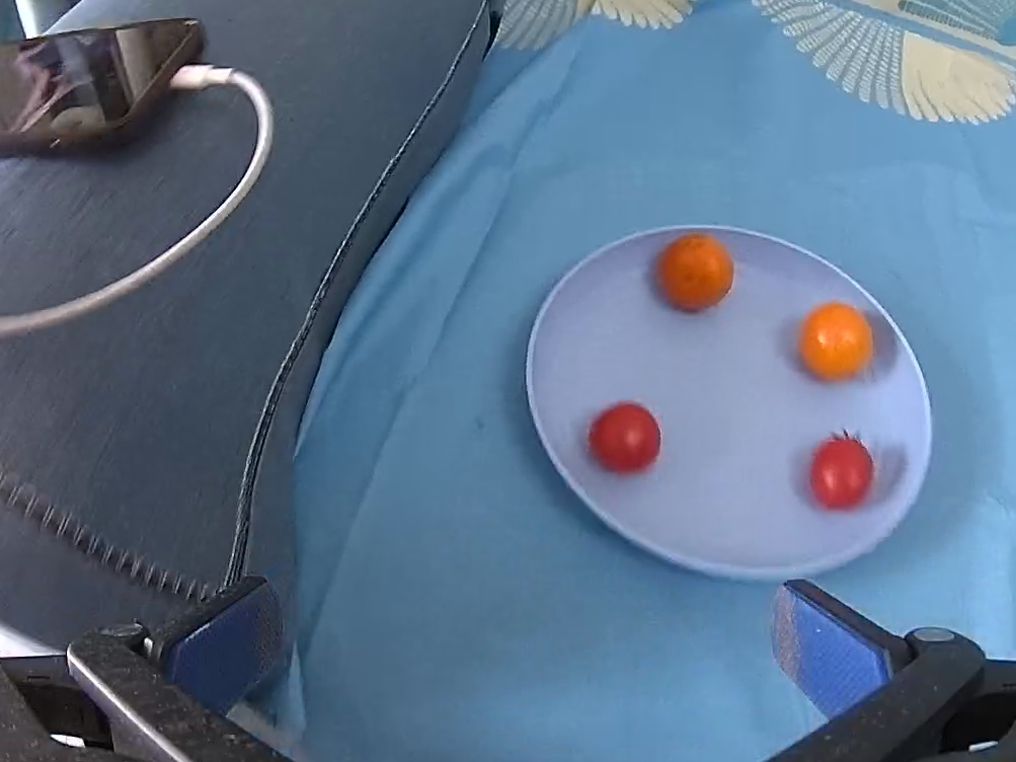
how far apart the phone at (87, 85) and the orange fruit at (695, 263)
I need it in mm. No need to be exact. Approx. 288 millimeters
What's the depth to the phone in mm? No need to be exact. Approx. 235 millimeters
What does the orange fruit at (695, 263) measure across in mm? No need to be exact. Approx. 40 millimeters
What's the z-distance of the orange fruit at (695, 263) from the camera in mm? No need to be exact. Approx. 363 millimeters
